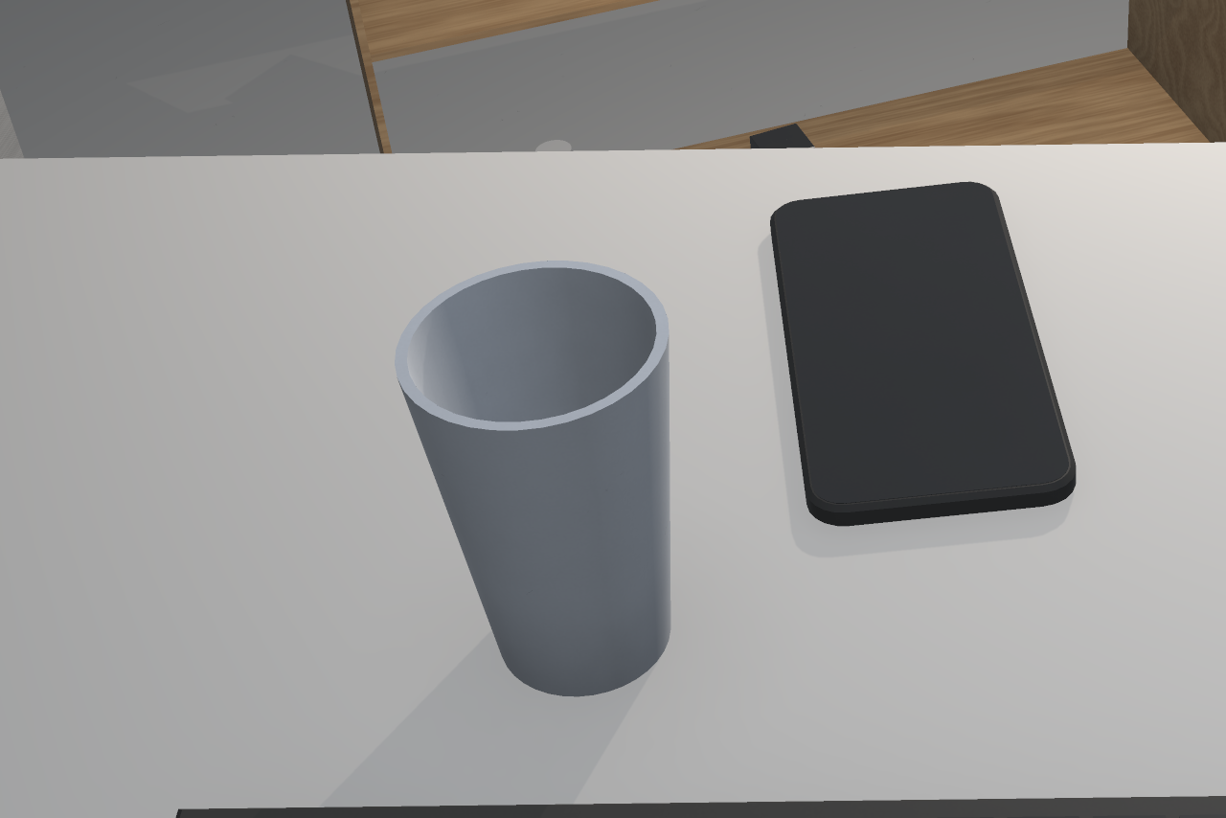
From the look of it, the cup near (558, 481) is 49cm from the camera.
The real-world distance between the cup near (558, 481) and the phone near (915, 358) is approximately 17cm.
From the lens, the phone near (915, 358) is about 62cm away.
From where the picture was taken, point (943, 582) is about 56cm away.
